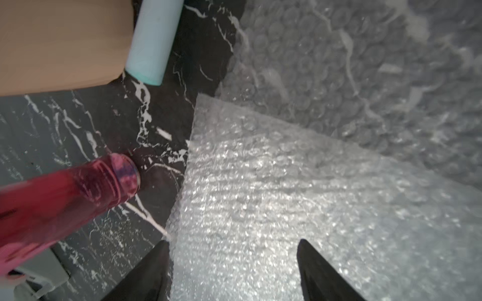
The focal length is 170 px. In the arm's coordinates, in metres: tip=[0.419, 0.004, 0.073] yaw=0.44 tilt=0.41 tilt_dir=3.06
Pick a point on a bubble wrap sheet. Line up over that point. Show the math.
Bubble wrap sheet: at (280, 184)
Spot straight below the gripper: (258, 197)
Gap right in the image ≈ 0.017 m
Gap up in the image ≈ 0.015 m
Image right, in the arm's axes = (cos(yaw), sin(yaw)) = (cos(0.44), sin(0.44)) = (0.905, 0.426)
Image up, in the arm's axes = (-sin(yaw), cos(yaw)) = (-0.426, 0.905)
Move = gap right × image right + gap up × image up = 0.017 × (0.905, 0.426) + 0.015 × (-0.426, 0.905) = (0.009, 0.021) m
New position = tip + move = (0.419, 0.004) + (0.009, 0.021) = (0.428, 0.025) m
Length of the move = √(0.009² + 0.021²) = 0.023 m
Lined up before moving (within 0.02 m)? 0.023 ≥ 0.02, so no
